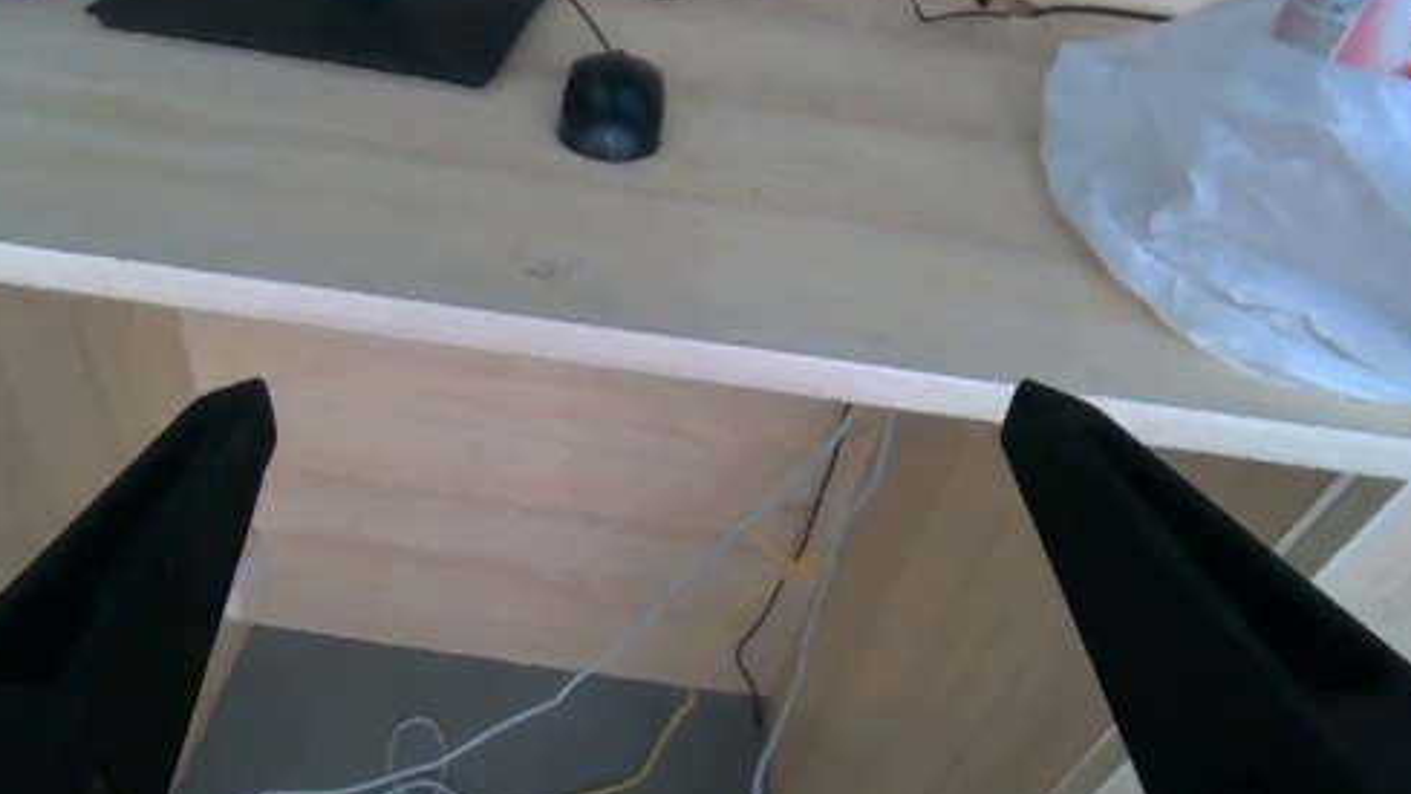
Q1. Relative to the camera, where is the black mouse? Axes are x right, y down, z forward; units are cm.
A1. 1.4, -15.9, 43.5

